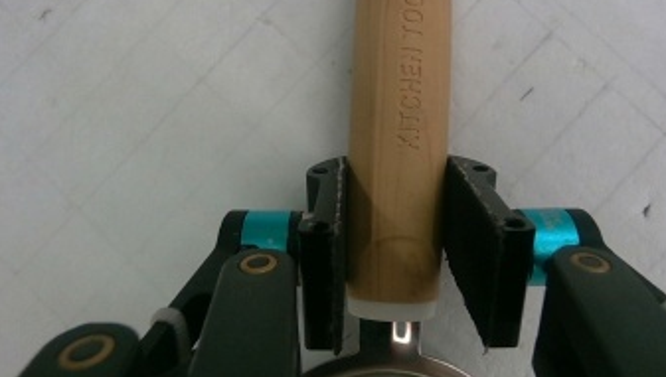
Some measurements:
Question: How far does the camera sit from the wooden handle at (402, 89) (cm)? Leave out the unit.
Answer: 8.7

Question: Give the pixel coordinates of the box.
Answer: not visible

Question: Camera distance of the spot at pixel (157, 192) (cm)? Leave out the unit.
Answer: 11.2

